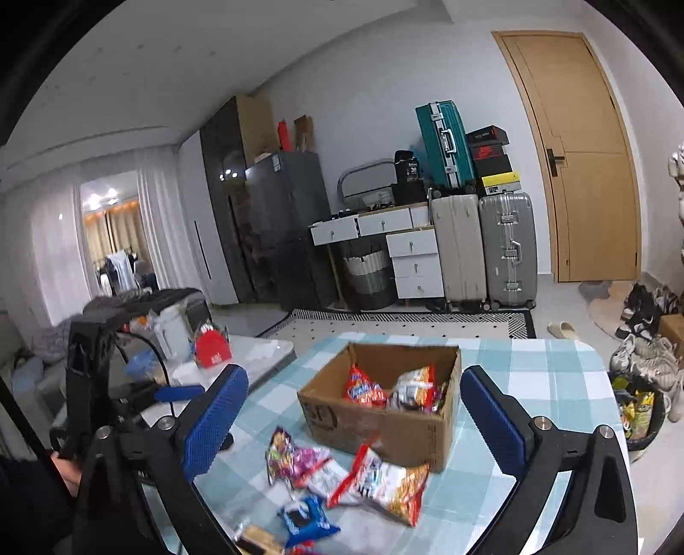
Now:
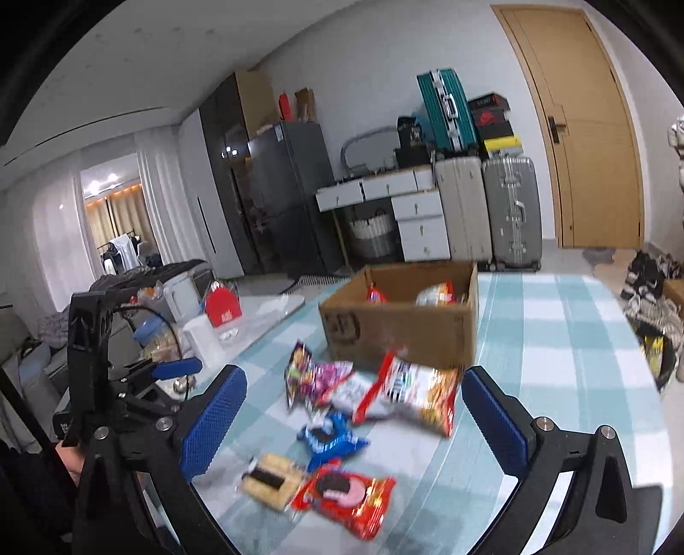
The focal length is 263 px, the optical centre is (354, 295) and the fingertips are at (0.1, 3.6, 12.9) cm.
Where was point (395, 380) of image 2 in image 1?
[366, 477]
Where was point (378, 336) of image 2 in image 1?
[355, 426]
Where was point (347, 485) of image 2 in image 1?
out of view
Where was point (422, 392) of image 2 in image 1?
[390, 490]
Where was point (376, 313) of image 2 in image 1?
[352, 411]
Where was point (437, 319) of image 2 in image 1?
[410, 424]
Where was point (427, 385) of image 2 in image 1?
[396, 484]
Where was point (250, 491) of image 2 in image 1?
out of view
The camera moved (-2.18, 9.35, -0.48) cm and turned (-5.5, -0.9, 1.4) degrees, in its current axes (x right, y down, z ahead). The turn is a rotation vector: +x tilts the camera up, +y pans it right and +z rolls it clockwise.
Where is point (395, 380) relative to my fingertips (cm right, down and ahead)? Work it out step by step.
In image 1: (366, 477)
Lens distortion: too large to triangulate
Depth by eye ≈ 27.9 cm
Right of the camera ≈ 4.6 cm
Down from the camera ≈ 9.4 cm
From the fingertips = (right, down, depth) - fingertips = (4.6, 9.4, 27.9) - (0.1, 3.6, 12.9) = (4.5, 5.8, 15.0) cm
Is that point where the fingertips would close? no
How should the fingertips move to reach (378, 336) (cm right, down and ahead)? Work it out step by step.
In image 1: (355, 426)
Lens distortion: too large to triangulate
Depth by eye ≈ 33.7 cm
Right of the camera = (x - centre x) * depth / focal length = (378 - 354) * 33.7 / 263 = 3.1 cm
Down from the camera = (y - centre y) * depth / focal length = (336 - 295) * 33.7 / 263 = 5.3 cm
From the fingertips = (right, down, depth) - fingertips = (3.1, 5.3, 33.7) - (0.1, 3.6, 12.9) = (3.0, 1.7, 20.8) cm
Is that point where the fingertips would close? no
